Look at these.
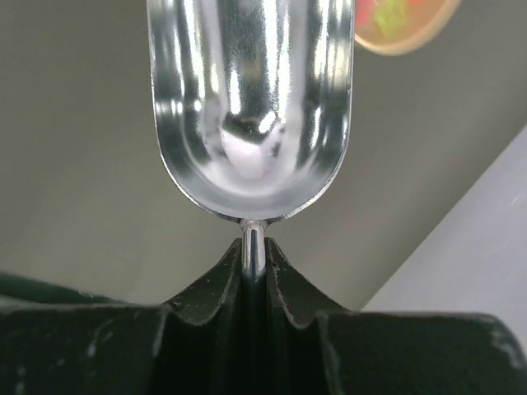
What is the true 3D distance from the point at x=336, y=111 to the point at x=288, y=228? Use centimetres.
16.5 cm
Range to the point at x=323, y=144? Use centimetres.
10.9 cm
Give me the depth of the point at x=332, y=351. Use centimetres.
3.6 cm
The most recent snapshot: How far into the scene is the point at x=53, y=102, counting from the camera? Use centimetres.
17.3 cm
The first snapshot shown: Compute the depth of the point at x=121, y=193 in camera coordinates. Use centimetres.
20.8 cm
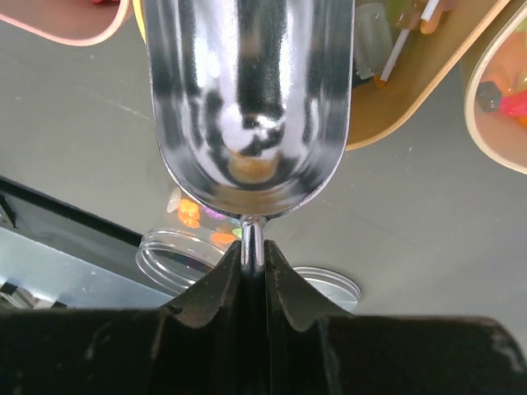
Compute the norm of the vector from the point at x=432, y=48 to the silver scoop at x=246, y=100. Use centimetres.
6.6 cm
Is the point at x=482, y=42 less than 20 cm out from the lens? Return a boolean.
True
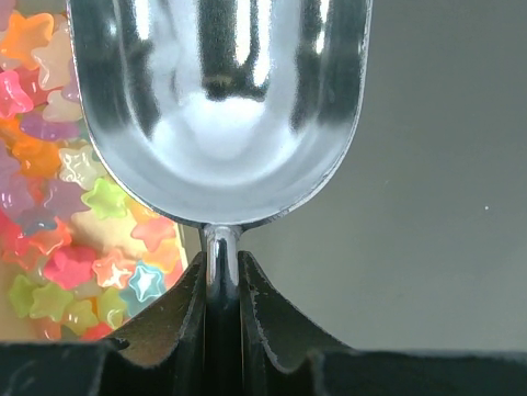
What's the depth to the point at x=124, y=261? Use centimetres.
19.9 cm
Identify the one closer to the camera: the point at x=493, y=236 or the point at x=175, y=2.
The point at x=175, y=2
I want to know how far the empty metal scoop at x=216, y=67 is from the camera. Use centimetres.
9.5 cm
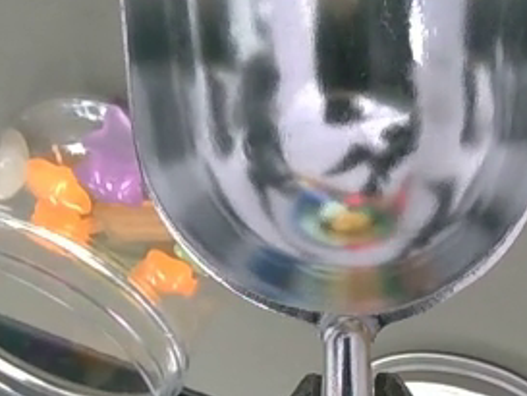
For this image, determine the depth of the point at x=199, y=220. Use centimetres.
10.7 cm
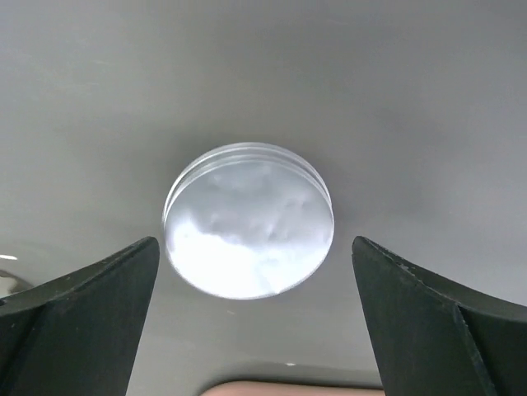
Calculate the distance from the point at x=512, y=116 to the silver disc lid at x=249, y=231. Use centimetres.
13.2 cm
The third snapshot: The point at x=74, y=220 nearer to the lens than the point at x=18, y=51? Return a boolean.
False
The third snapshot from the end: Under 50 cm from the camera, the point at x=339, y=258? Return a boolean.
True
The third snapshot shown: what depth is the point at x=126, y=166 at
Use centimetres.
10.0 cm
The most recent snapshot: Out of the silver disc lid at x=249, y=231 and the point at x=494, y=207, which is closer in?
The silver disc lid at x=249, y=231
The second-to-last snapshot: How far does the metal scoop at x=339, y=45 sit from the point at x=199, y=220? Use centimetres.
3.0 cm
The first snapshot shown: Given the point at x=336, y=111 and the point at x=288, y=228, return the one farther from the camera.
The point at x=288, y=228
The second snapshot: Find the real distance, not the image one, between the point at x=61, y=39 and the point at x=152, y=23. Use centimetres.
5.9 cm
